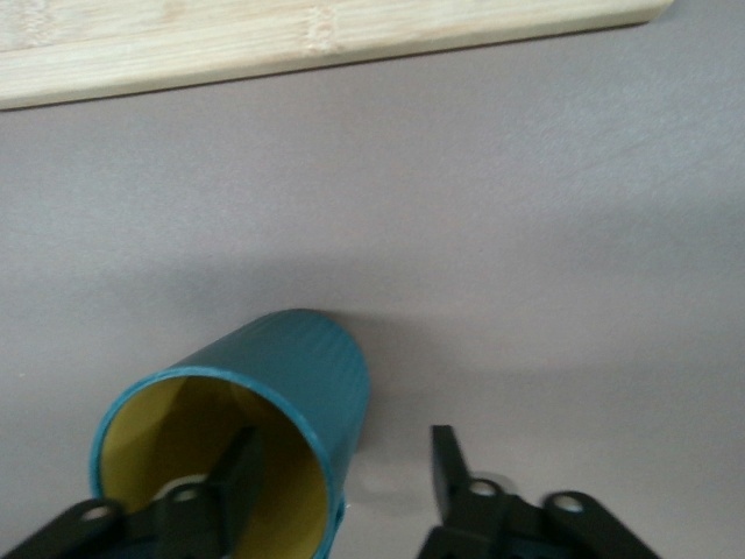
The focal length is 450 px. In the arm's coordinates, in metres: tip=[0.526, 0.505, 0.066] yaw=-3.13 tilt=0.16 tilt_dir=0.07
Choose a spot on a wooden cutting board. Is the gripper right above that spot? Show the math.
Wooden cutting board: pixel (65, 49)
Going straight down, the gripper lands at: (345, 445)
Error right in the picture: about -0.133 m
Error up in the picture: about 0.160 m
Picture right, in the arm's axes = (cos(yaw), sin(yaw)) = (cos(-3.13), sin(-3.13)) = (-1.000, -0.012)
Picture up, in the arm's axes = (-sin(yaw), cos(yaw)) = (0.012, -1.000)
Move = error right * picture right + error up * picture up = -0.133 * (-1.000, -0.012) + 0.160 * (0.012, -1.000) = (0.135, -0.158) m
Target = tip + move = (0.526, 0.505) + (0.135, -0.158) = (0.661, 0.347) m
Length of the move = sqrt(0.135^2 + (-0.158)^2) = 0.208 m
Lined up (within 0.02 m)? 0.208 >= 0.02, so no
